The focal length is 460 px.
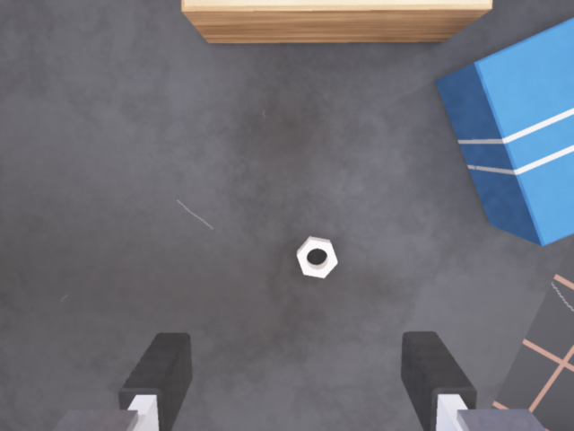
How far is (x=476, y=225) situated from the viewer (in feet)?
0.691

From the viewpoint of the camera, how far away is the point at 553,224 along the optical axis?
6.44 inches

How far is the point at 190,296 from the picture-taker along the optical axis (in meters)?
0.218

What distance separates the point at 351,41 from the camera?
19.7 cm

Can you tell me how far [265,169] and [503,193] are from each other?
0.100 m

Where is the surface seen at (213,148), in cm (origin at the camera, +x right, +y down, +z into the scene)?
(-3.4, -3.0, 20.7)

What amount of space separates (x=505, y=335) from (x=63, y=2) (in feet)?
0.830

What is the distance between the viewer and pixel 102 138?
0.681 ft

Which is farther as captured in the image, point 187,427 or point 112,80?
point 187,427

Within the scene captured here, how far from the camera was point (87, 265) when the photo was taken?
217mm

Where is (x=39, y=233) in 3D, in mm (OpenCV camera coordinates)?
(-117, 9, 215)

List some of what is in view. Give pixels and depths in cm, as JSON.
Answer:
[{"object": "nut", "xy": [317, 268], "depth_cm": 20.8}]

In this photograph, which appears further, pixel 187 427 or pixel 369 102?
pixel 187 427

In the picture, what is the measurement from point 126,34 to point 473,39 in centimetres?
15.2

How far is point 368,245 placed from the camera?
0.213 m

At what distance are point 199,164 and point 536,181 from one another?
137 mm

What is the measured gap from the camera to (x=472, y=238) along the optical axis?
0.212 meters
